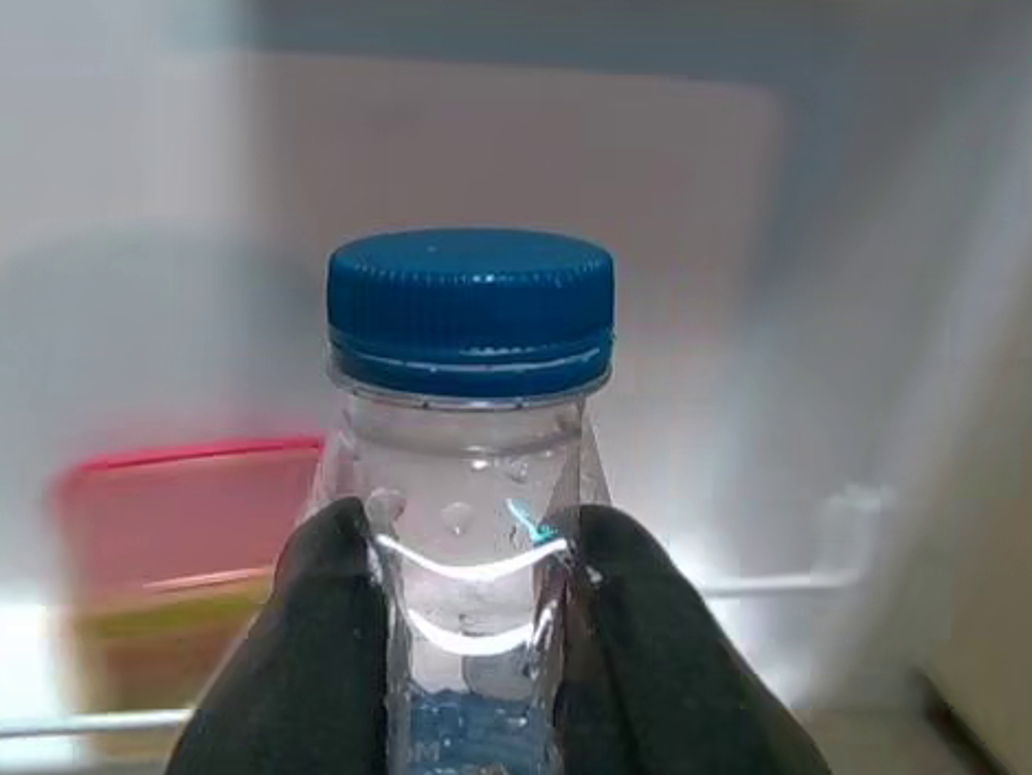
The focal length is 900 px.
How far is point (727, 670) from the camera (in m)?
0.068
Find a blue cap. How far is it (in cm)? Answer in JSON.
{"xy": [473, 308], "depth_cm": 7.6}
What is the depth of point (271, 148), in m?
0.259
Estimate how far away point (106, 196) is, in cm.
25.7
